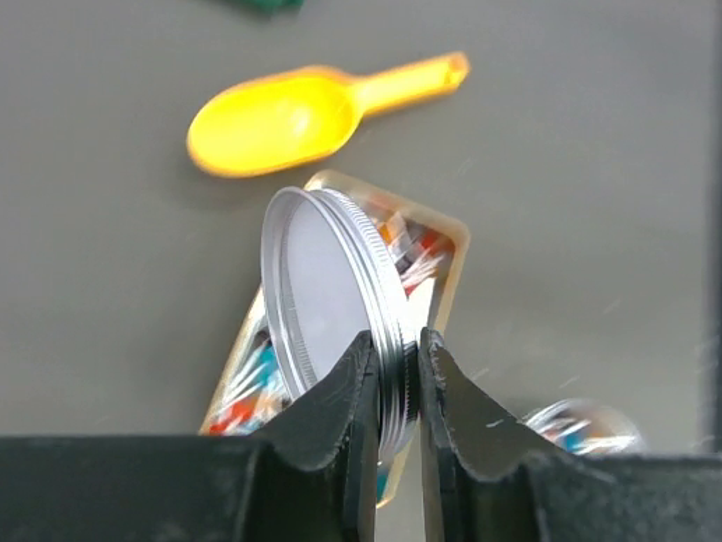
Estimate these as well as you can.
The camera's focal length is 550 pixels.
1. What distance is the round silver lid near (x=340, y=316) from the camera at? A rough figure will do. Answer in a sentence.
Relative to the camera, the round silver lid near (x=340, y=316) sits at a depth of 17cm.
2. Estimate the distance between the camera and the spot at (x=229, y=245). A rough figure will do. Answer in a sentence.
The spot at (x=229, y=245) has a depth from the camera of 39cm.
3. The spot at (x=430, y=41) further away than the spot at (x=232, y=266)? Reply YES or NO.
YES
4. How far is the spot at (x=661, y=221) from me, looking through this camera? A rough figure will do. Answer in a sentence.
The distance from the camera to the spot at (x=661, y=221) comes out to 47cm.
